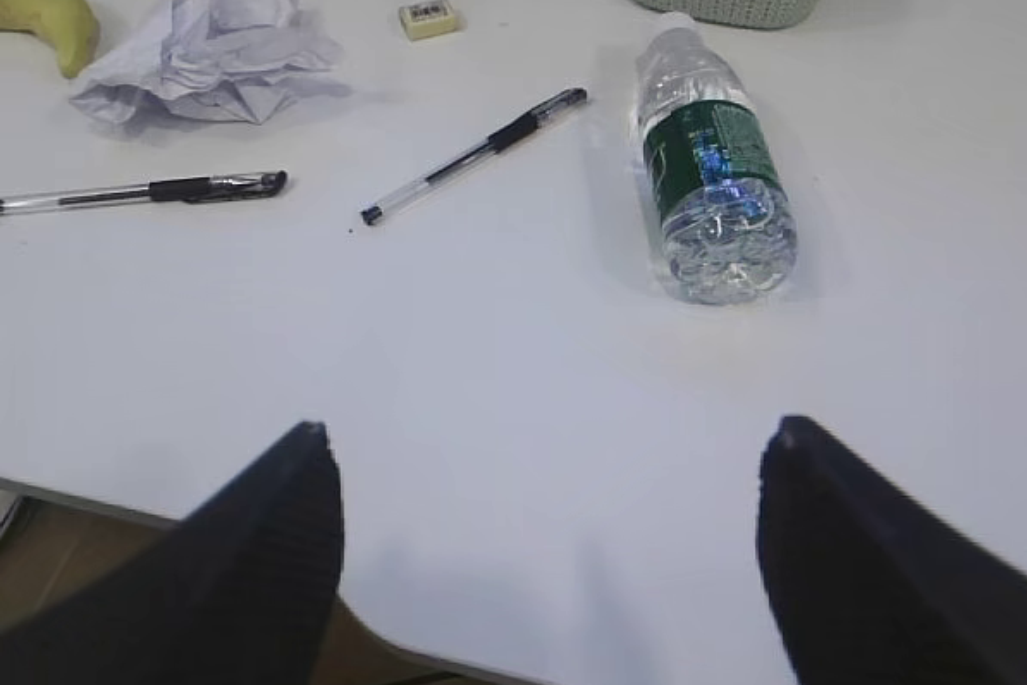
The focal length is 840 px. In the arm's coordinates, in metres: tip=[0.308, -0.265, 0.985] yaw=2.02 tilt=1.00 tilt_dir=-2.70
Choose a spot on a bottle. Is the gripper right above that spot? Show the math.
Bottle: at (709, 169)
Going straight down, the gripper lands at: (537, 663)
Error right in the image ≈ 0.077 m
Error up in the image ≈ 0.190 m
Image right, in the arm's axes = (cos(yaw), sin(yaw)) = (cos(2.02), sin(2.02)) = (-0.434, 0.901)
Image up, in the arm's axes = (-sin(yaw), cos(yaw)) = (-0.901, -0.434)
Move = error right × image right + error up × image up = 0.077 × (-0.434, 0.901) + 0.190 × (-0.901, -0.434) = (-0.205, -0.013) m
Target = tip + move = (0.308, -0.265) + (-0.205, -0.013) = (0.103, -0.278) m
Distance to move = √((-0.205)² + (-0.013)²) = 0.205 m
Lined up (within 0.02 m)? 0.205 ≥ 0.02, so no
